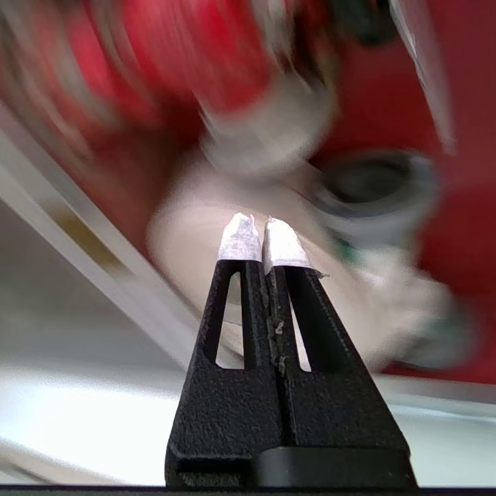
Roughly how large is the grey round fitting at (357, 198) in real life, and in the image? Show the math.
Real size ≈ 10.3 cm
Edges: (312, 201), (439, 194)
Size in pixels = sqrt((439 - 312)^2 + (201 - 194)^2) = 127 px
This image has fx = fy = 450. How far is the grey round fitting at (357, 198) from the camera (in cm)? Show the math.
Distance from the camera = focal length * real size / size in pixels = 450 * 10.3 / 127 = 36.5 cm
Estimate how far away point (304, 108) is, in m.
0.328
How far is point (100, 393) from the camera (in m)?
0.786
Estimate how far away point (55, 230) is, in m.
0.411
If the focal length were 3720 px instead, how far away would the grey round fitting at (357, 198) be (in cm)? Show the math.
Distance from the camera = focal length * real size / size in pixels = 3720 * 10.3 / 127 = 301.7 cm
